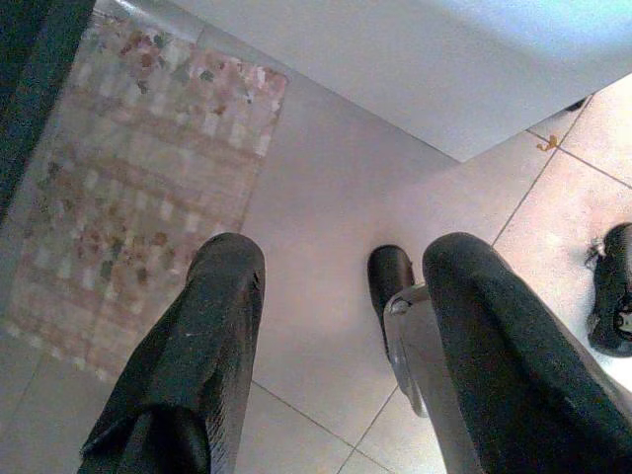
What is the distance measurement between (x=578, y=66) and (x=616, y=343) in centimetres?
48.8

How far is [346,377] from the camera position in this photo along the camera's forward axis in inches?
25.11

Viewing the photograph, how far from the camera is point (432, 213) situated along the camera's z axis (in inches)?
23.64

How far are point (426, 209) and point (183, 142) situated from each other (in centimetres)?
39.7

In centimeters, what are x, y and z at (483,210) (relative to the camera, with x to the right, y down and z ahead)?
(24.0, -3.7, 59.1)

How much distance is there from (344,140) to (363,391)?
39.3 cm

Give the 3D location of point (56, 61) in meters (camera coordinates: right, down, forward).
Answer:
(-0.424, -0.281, 0.644)

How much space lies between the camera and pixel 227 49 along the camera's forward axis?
623 mm

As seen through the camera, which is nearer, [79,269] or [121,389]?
[121,389]

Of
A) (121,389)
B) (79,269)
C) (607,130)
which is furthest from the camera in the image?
(79,269)

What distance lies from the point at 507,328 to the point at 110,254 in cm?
72.6

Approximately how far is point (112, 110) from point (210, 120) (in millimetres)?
173

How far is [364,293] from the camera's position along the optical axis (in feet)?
2.05

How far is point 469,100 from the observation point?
0.35 m

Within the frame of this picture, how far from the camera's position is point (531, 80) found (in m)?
0.27

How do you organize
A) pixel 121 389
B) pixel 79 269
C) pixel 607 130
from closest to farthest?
pixel 121 389
pixel 607 130
pixel 79 269

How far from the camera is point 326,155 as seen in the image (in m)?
0.62

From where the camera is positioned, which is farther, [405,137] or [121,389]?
[405,137]

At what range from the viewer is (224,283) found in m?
0.07

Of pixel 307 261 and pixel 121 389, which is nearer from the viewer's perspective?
pixel 121 389

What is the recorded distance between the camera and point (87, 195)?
26.68 inches

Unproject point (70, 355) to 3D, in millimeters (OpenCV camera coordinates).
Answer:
(-443, 213, 709)

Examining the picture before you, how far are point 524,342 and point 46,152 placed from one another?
812 millimetres
